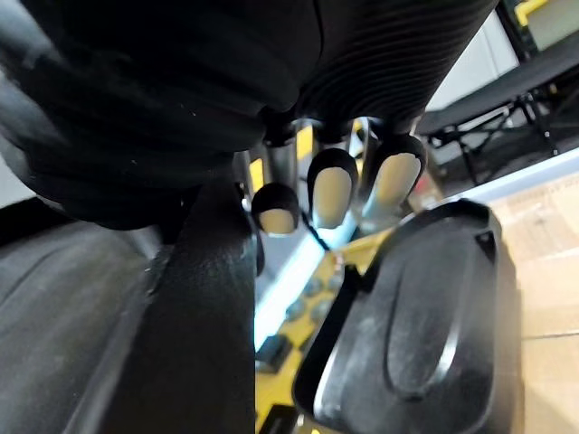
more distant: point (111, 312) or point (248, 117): Point (111, 312)
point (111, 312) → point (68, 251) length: 0.084 m
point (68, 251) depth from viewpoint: 0.174 m
